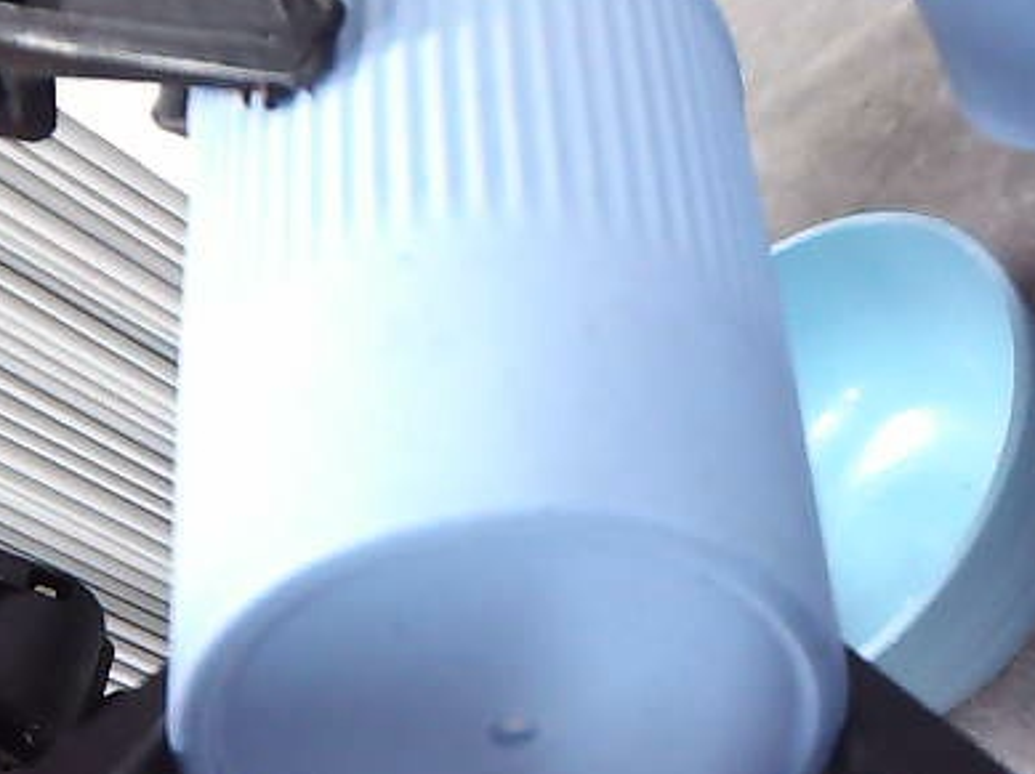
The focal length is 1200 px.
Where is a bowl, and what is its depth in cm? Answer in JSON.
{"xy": [935, 440], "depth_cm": 27.7}
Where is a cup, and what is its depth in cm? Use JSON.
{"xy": [482, 365], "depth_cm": 8.7}
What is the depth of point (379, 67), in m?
0.106
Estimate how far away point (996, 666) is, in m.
0.226
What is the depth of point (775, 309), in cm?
10.9
